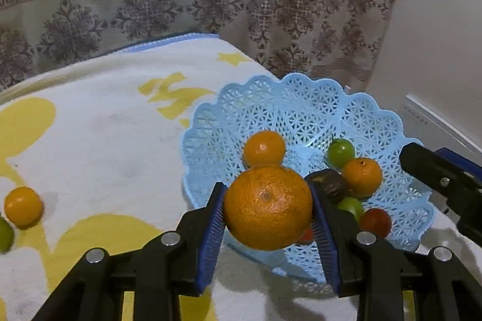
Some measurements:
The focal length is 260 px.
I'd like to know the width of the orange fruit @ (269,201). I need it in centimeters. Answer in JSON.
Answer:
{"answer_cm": 3.7}
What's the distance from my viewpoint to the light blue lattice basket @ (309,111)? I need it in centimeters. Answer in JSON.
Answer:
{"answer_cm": 28.8}
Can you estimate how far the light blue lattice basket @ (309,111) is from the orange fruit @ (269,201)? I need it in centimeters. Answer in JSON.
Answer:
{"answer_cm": 20.0}
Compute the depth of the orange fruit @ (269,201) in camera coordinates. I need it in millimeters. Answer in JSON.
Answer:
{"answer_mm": 98}
